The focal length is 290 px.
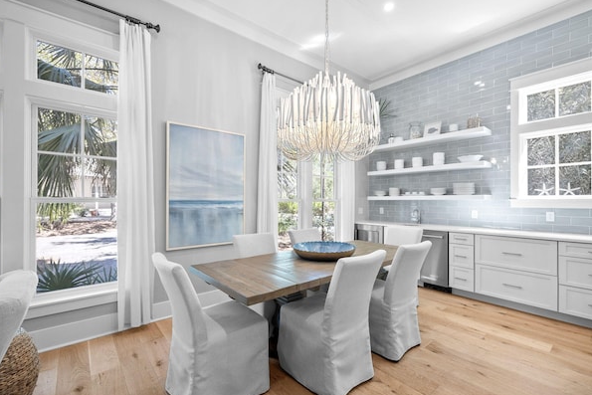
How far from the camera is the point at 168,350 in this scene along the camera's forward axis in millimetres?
2338

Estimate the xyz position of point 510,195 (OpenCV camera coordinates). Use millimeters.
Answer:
(2670, -23, 3617)

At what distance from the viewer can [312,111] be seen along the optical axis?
7.84ft

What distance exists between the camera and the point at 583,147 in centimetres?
321

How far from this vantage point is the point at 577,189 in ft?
10.6

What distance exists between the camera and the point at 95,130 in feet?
8.74

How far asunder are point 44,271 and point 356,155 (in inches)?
117

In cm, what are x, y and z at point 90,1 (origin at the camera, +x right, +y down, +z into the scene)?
(-180, -171, 252)

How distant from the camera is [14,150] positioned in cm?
220

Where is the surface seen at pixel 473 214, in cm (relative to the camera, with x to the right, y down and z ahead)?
(241, 23, 396)

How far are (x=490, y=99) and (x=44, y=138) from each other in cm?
496

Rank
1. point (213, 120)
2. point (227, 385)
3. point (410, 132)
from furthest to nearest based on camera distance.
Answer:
point (410, 132), point (213, 120), point (227, 385)

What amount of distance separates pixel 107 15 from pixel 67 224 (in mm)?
1918

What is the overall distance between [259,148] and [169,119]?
3.65 feet

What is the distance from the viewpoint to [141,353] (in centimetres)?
228

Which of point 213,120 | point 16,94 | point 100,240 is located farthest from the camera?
point 213,120

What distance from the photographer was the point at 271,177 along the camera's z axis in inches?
146

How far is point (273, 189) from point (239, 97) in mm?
1209

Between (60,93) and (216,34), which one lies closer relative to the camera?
(60,93)

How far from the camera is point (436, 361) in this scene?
7.19 feet

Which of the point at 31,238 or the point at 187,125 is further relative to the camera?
the point at 187,125

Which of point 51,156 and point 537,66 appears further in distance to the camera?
point 537,66

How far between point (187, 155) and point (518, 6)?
13.1 feet
